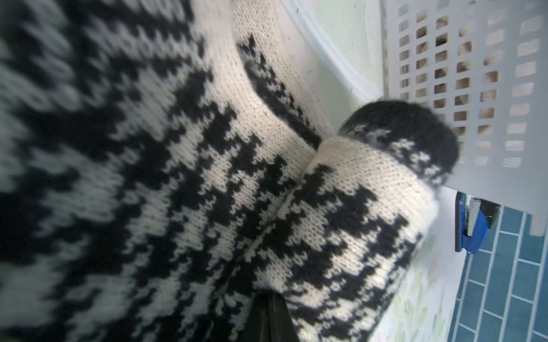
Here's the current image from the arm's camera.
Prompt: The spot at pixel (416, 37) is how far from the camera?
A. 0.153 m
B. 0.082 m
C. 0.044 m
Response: A.

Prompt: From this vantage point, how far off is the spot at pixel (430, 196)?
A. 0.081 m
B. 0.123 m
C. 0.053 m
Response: A.

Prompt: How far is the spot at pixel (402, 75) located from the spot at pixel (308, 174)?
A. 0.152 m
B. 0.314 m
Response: A.

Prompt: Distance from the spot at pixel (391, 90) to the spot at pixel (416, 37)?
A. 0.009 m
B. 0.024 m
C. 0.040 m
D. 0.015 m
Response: C.

